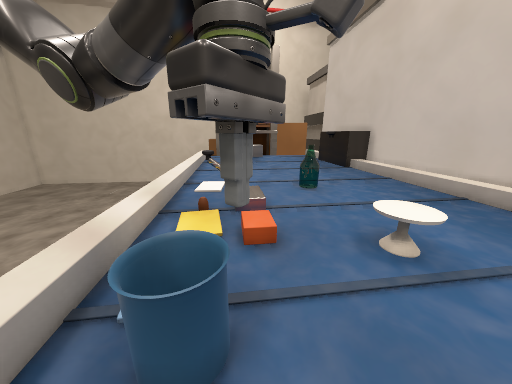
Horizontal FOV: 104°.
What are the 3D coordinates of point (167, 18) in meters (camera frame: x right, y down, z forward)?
(-0.082, -0.161, 0.186)

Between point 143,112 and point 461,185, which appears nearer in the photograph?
point 461,185

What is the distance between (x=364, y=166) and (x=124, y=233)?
1.113m

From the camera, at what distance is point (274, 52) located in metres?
2.144

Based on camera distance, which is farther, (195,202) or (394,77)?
(394,77)

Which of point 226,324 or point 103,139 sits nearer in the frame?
point 226,324

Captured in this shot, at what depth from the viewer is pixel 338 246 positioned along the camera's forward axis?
357 mm

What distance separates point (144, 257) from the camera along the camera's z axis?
17.6 centimetres

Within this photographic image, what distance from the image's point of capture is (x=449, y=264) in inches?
12.16

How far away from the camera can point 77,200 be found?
323.0 centimetres

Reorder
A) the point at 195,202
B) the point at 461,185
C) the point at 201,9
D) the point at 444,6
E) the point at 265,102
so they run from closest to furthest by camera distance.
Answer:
the point at 201,9 < the point at 265,102 < the point at 195,202 < the point at 461,185 < the point at 444,6

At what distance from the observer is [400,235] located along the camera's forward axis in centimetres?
34.0

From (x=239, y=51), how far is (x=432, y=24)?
3.657 ft

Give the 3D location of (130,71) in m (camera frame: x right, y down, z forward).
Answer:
(-0.154, -0.148, 0.247)

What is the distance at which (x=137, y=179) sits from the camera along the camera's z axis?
4481mm

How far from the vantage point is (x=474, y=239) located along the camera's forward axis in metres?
0.383

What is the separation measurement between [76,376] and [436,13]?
1.350 meters

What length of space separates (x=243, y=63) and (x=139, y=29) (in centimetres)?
13.1

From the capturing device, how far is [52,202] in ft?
10.276

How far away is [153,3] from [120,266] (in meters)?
0.226

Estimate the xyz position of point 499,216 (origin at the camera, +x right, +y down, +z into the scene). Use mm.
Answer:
(596, 60, 491)

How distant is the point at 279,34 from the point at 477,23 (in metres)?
4.329

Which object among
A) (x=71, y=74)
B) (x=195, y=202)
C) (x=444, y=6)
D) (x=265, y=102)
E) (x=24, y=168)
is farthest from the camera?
(x=24, y=168)
